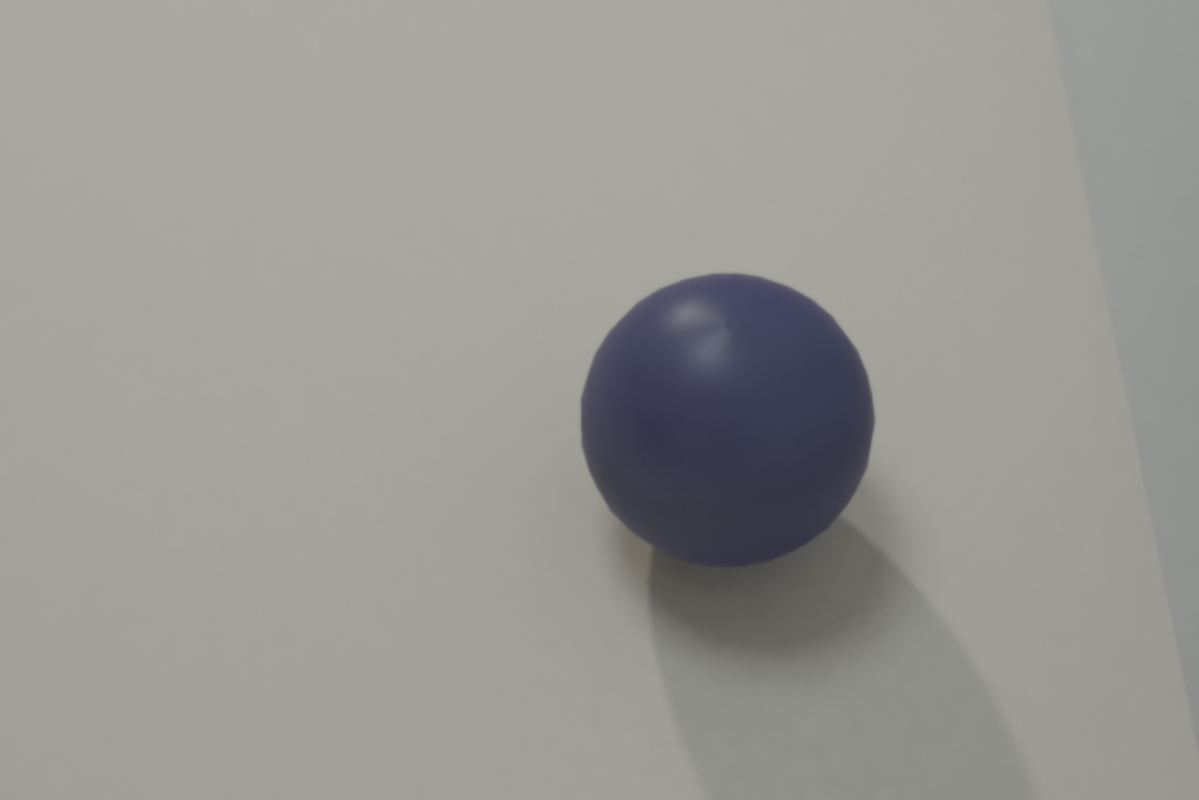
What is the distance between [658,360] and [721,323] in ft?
0.036

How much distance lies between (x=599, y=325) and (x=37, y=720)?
12.1 centimetres

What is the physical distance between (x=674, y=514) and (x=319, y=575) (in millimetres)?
66

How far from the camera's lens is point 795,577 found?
32.5 centimetres

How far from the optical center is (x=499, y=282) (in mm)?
367

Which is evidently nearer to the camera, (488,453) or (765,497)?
(765,497)

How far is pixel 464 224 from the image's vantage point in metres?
0.376

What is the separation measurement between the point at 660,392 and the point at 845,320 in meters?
0.075

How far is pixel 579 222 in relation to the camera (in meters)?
0.376

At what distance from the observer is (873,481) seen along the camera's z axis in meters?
0.337

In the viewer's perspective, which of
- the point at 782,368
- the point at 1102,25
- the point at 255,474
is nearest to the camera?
the point at 782,368

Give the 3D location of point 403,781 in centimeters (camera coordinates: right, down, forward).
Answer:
(-3.1, 5.9, 30.3)

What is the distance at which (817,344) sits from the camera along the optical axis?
0.983 feet

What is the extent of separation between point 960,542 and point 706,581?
0.143 feet

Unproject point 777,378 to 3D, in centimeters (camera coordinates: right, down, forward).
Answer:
(2.7, -0.3, 29.4)

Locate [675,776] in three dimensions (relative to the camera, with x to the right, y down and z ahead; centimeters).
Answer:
(1.2, 5.8, 30.3)

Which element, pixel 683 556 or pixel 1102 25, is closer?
pixel 683 556

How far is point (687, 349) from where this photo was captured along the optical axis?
0.296m

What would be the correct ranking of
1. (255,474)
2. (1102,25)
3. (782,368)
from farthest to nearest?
(1102,25) > (255,474) > (782,368)

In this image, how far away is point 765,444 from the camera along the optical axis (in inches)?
11.53

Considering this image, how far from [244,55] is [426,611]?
0.144 metres

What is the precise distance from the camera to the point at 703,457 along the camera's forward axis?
0.293 meters

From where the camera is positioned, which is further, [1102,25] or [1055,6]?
[1055,6]
